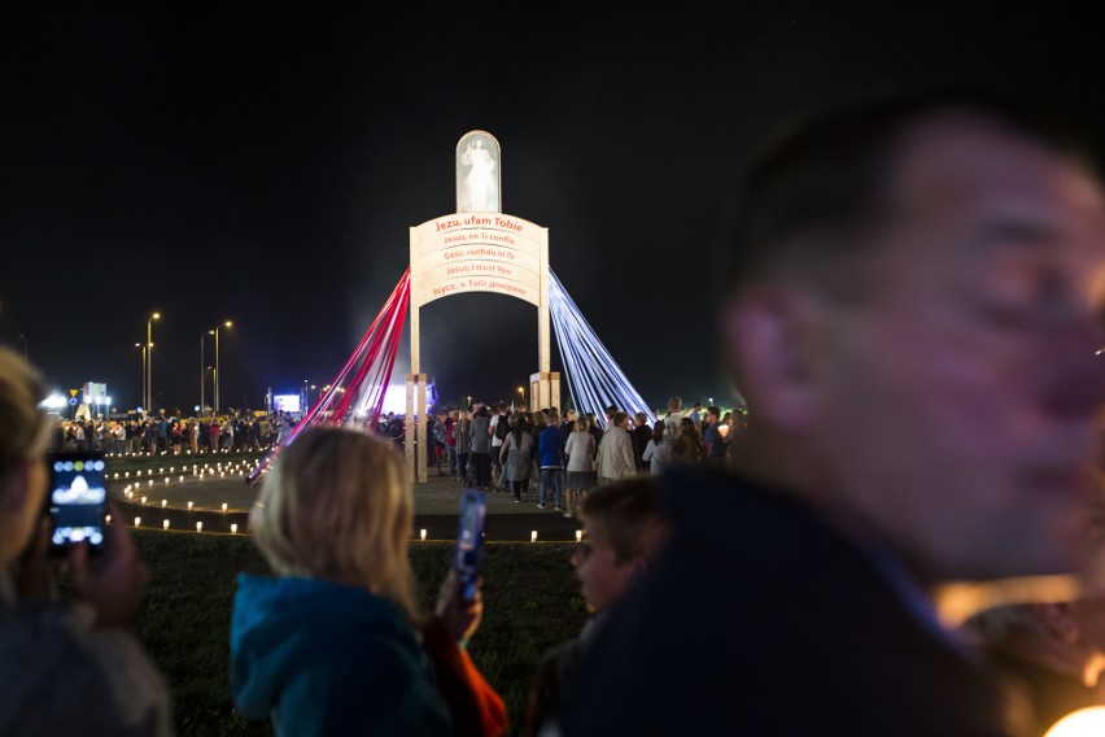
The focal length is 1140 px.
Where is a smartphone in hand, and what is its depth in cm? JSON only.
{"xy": [470, 541], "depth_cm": 144.2}
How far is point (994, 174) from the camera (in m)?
1.055
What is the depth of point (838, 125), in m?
1.071
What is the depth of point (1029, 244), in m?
1.049
